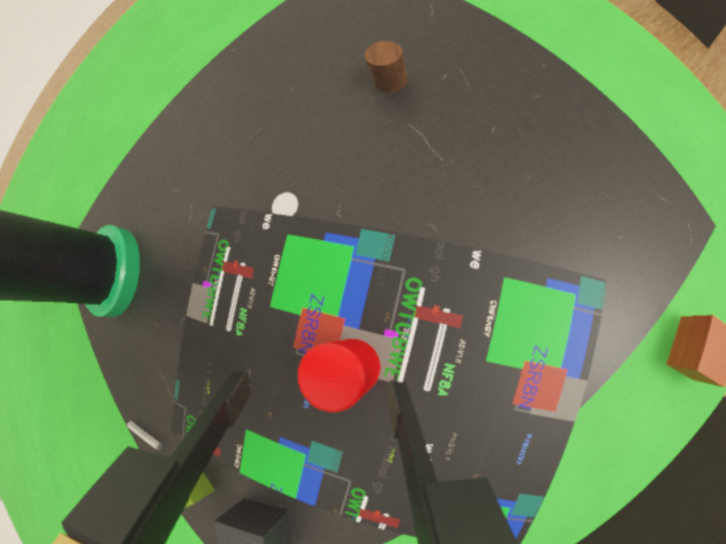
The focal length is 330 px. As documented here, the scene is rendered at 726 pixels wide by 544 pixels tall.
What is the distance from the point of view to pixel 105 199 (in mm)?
285

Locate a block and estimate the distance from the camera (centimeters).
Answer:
(254, 536), 15.5 centimeters

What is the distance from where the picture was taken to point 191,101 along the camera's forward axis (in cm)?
27.0

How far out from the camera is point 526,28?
202 mm

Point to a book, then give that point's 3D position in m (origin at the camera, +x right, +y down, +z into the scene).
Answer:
(425, 328), at (0.032, 0.029, 0.163)

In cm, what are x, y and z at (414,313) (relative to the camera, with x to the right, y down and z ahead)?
(2.6, 2.1, 16.6)

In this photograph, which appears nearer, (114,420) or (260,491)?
(260,491)

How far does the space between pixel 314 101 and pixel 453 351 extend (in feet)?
0.68

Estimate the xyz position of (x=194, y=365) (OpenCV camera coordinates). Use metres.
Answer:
(-0.112, 0.062, 0.192)

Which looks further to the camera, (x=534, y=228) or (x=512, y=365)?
(x=534, y=228)

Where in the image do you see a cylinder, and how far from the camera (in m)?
(338,373), 0.130 m

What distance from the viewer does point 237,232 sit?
197 millimetres

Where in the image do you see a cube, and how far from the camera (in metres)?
(704,349), 0.114 metres

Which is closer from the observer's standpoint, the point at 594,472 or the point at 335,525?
the point at 594,472

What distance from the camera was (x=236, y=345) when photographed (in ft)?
0.61

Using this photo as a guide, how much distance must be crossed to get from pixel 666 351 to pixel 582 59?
230 mm

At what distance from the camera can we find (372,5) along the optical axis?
0.780 feet

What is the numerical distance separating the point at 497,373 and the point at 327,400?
0.09 meters

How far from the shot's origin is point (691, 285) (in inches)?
5.87

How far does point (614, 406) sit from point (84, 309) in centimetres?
49.0

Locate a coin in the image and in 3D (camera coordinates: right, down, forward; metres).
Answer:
(285, 204), at (-0.054, -0.047, 0.221)

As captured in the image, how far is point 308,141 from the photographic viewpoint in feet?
0.75
